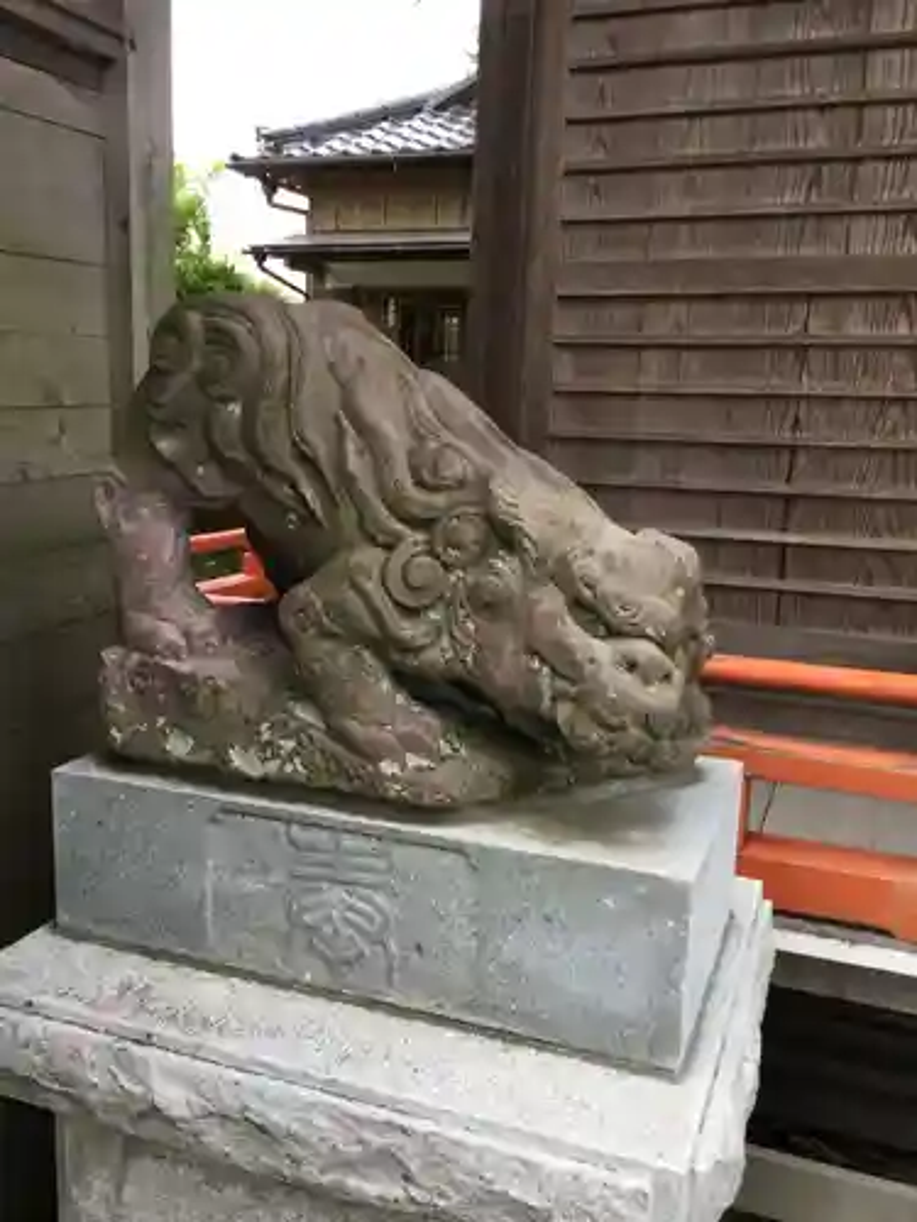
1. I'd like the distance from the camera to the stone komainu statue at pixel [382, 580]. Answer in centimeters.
The camera sees the stone komainu statue at pixel [382, 580] at a depth of 192.5 cm.
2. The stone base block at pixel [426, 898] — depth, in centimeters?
In camera coordinates, the stone base block at pixel [426, 898] has a depth of 192.1 cm.
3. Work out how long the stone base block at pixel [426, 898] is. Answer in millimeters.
End to end, the stone base block at pixel [426, 898] spans about 724 mm.
